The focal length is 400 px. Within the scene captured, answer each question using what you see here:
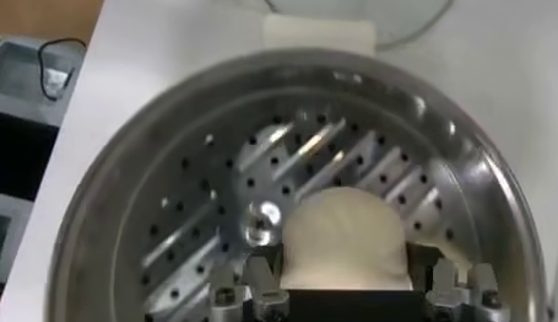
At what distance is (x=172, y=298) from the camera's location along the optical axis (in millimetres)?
306

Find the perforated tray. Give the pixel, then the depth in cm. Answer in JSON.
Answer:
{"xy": [187, 261], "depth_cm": 30.9}

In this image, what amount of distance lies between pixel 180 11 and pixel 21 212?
2.354 ft

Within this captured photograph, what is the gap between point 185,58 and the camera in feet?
1.594

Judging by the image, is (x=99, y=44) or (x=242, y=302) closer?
(x=242, y=302)

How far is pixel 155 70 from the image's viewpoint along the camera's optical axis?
486mm

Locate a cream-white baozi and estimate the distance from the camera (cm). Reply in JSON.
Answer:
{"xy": [343, 236], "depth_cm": 21.8}

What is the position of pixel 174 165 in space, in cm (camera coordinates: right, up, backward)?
(-7.8, -0.3, -31.7)

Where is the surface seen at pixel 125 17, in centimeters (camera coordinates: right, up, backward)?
(-17.9, 16.9, -49.5)

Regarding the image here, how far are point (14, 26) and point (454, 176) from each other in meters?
1.378

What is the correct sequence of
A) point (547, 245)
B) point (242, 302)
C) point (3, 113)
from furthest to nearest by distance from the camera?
point (3, 113)
point (547, 245)
point (242, 302)

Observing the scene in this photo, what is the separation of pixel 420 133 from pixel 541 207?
26.6 centimetres

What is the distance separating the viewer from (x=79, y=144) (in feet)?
1.575

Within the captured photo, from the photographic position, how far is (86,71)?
0.491 meters

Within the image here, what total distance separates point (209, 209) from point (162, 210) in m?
0.034

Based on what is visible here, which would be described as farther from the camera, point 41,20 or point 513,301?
point 41,20

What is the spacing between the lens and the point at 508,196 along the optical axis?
0.240 m

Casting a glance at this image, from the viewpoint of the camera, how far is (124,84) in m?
0.486

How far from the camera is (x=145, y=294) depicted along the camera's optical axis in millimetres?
307
